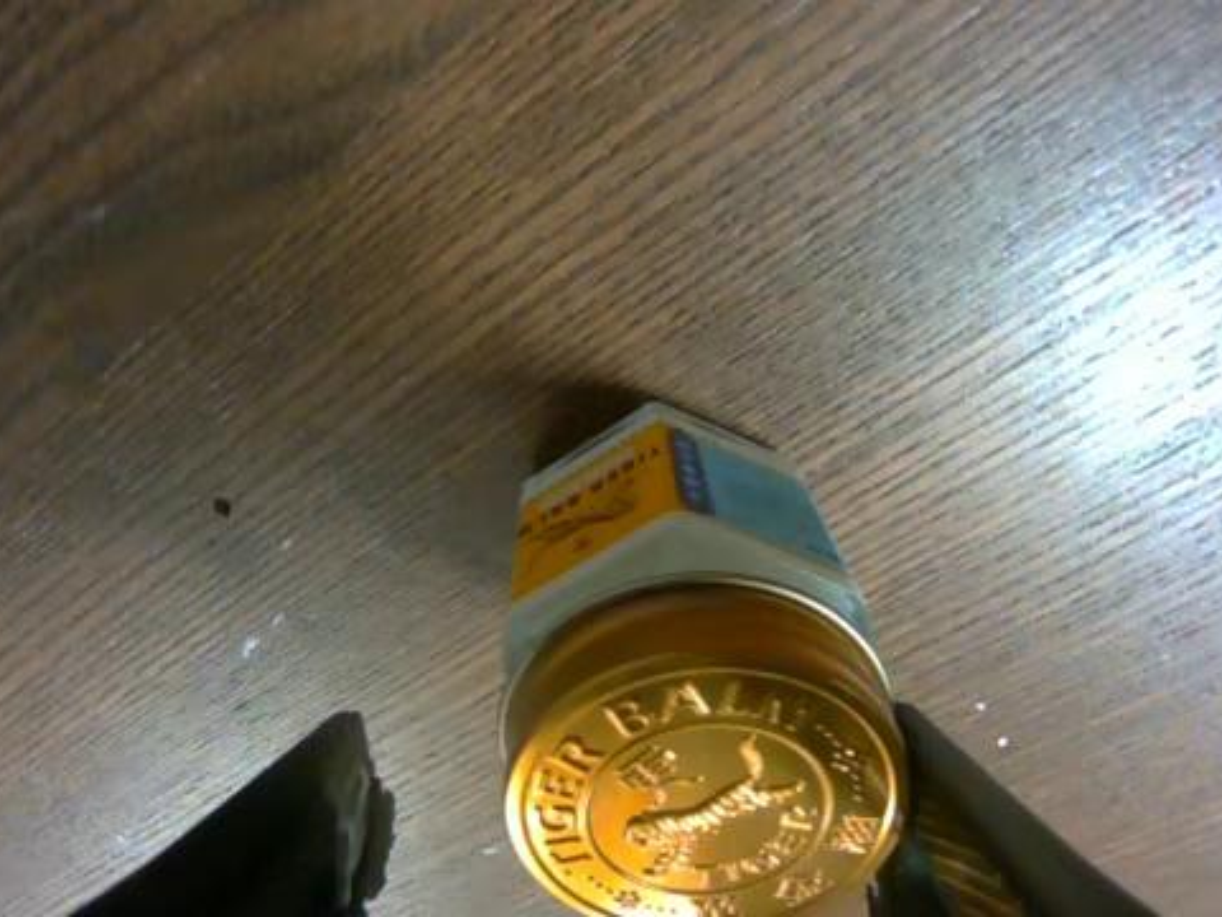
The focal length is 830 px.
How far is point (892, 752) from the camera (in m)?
0.073
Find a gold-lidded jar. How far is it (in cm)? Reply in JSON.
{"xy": [703, 747], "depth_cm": 7.2}
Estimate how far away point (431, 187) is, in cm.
10.1
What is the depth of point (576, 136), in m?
0.098
